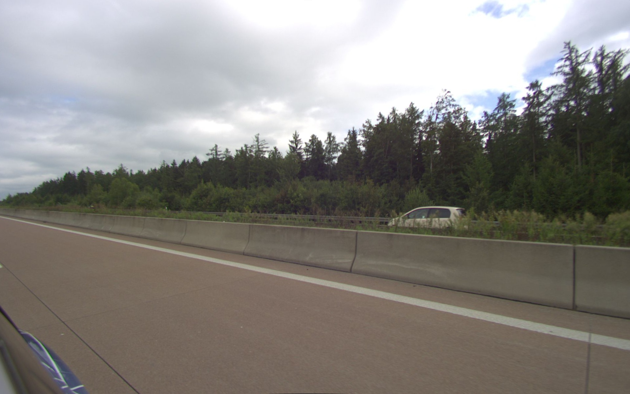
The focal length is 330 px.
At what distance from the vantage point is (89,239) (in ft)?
43.6

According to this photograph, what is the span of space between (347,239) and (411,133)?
7171cm

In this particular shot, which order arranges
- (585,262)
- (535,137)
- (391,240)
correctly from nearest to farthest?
(585,262)
(391,240)
(535,137)

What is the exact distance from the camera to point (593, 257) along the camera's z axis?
426 cm

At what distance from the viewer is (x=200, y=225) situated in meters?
10.7

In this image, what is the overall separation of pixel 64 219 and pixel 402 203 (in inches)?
1531

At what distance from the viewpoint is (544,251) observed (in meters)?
4.61

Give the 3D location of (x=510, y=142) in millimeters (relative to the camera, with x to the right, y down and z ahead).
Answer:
(39231, -10023, 63988)

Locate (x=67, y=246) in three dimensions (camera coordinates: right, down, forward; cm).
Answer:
(-814, 165, 1099)

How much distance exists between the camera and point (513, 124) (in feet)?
234

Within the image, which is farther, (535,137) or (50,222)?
(535,137)

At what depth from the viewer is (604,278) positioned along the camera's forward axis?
4200mm

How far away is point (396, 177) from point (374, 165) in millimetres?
7323

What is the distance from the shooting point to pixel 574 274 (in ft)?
14.4

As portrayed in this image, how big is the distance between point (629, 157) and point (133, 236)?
61.1 metres

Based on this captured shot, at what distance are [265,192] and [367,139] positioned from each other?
1143 inches

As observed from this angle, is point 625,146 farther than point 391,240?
Yes

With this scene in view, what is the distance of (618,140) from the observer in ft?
161

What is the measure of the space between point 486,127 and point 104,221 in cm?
6837

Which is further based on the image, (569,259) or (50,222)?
(50,222)

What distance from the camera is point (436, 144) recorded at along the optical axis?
6551 cm

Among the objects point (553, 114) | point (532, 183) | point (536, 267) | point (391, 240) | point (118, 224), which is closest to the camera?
point (536, 267)

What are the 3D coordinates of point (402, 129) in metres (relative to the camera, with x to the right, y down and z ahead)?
(20.75, -14.55, 73.51)
